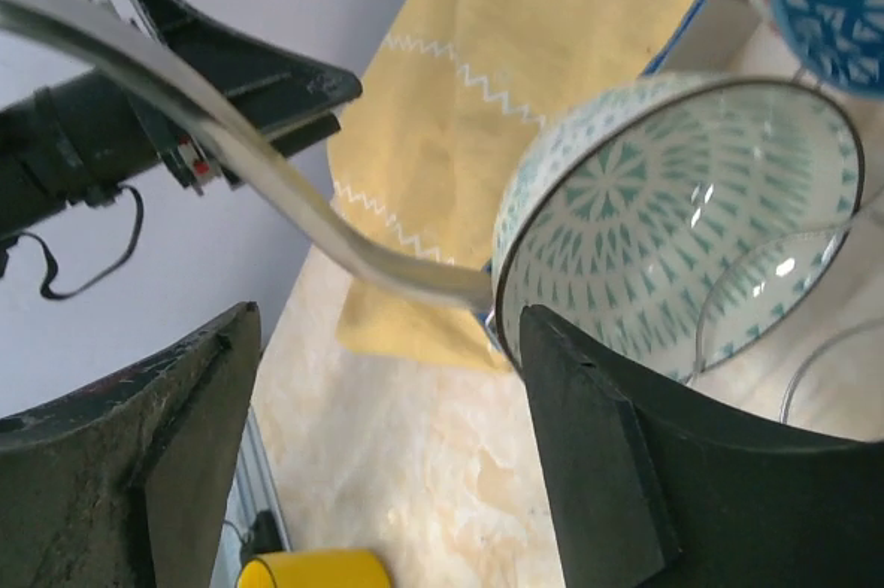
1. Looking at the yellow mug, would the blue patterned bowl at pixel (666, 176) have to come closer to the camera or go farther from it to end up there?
Farther.
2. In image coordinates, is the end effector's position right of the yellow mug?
Yep.
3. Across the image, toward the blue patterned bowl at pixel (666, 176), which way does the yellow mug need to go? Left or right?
Right.
